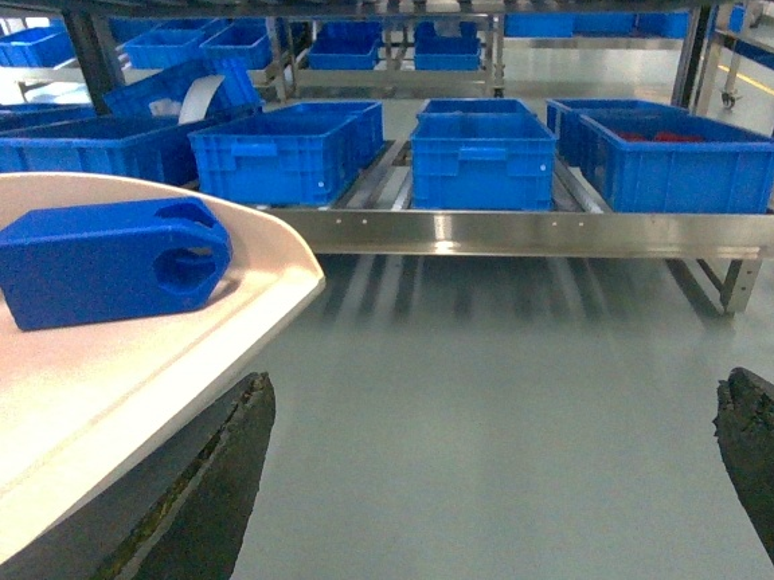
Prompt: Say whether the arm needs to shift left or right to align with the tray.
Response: left

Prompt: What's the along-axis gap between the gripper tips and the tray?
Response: approx. 8.4 centimetres

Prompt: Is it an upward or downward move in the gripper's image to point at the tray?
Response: down

